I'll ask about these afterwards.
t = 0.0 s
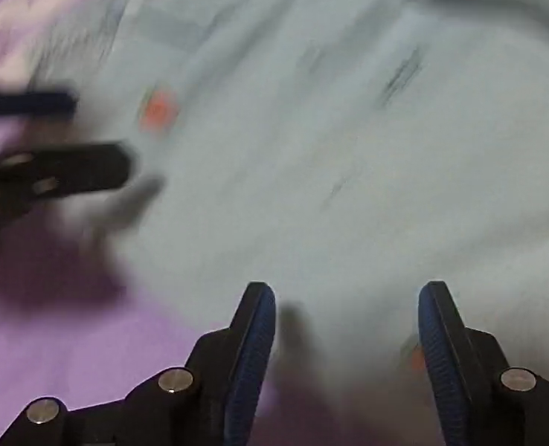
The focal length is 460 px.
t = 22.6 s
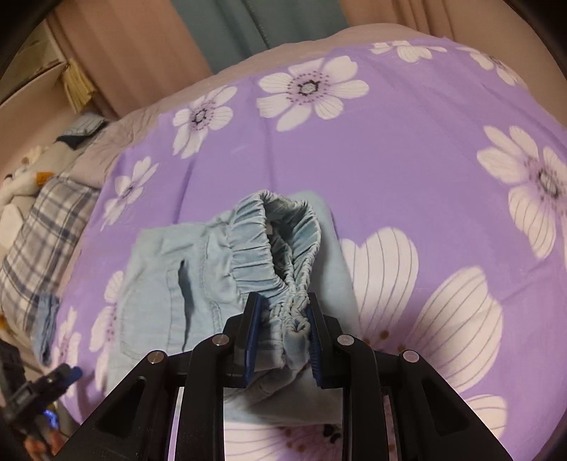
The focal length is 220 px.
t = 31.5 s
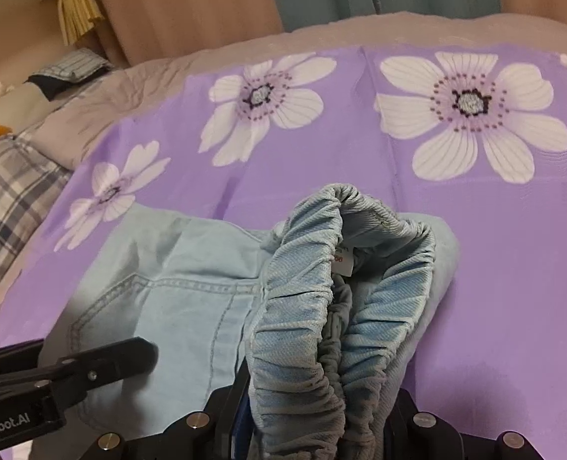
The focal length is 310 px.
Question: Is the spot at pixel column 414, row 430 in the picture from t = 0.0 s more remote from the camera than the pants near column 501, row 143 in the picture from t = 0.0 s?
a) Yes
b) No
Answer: b

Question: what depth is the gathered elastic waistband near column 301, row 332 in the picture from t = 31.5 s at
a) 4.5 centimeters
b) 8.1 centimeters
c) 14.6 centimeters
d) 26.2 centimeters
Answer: b

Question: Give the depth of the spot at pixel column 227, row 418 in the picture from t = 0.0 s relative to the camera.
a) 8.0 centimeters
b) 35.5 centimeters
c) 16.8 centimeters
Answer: a

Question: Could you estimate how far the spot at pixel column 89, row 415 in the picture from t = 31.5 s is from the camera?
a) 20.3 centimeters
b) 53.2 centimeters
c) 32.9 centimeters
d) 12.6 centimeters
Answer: d

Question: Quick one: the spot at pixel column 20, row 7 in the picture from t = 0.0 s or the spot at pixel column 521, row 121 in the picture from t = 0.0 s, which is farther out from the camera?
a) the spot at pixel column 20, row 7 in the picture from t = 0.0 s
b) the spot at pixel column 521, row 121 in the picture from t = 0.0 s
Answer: a

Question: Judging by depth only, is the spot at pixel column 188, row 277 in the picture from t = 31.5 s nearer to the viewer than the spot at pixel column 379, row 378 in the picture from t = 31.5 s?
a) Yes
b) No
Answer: b

